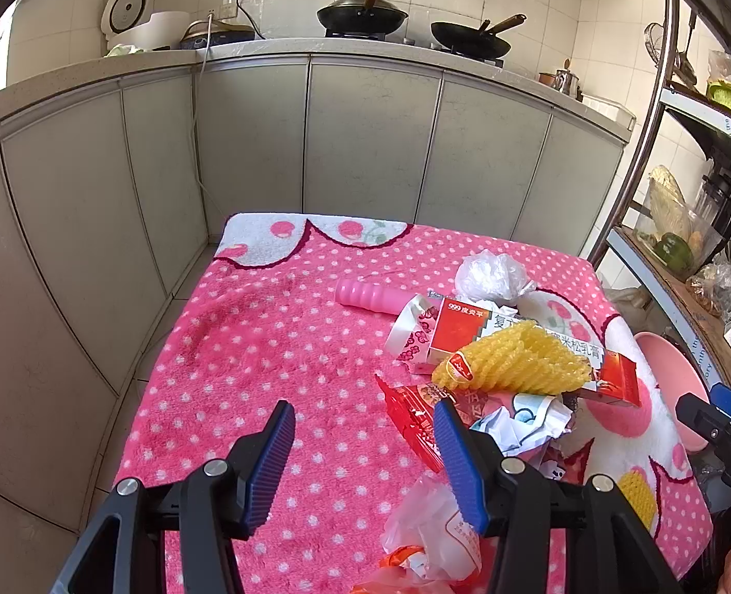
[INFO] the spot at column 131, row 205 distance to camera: 24 inches.
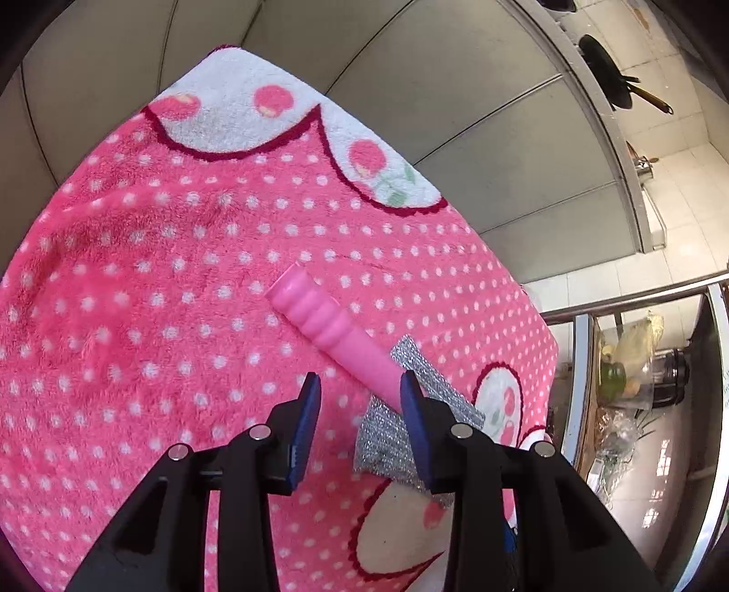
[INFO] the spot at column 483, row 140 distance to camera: 27 inches.
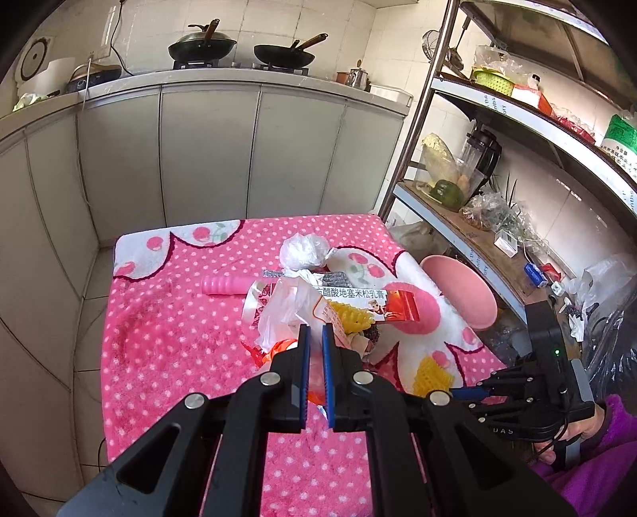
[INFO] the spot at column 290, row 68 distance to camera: 36 inches.
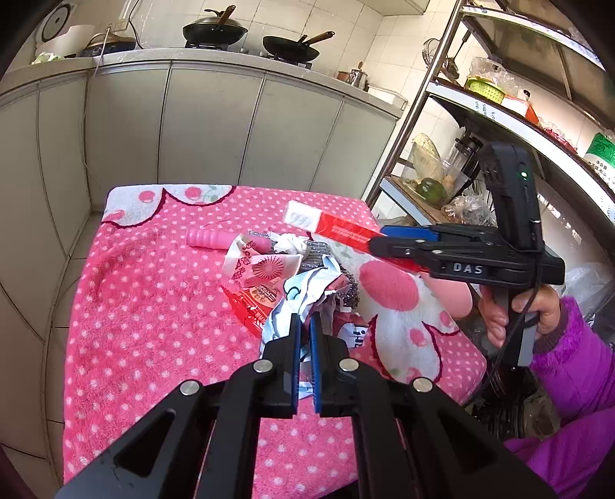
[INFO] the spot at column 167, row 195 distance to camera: 13 inches.
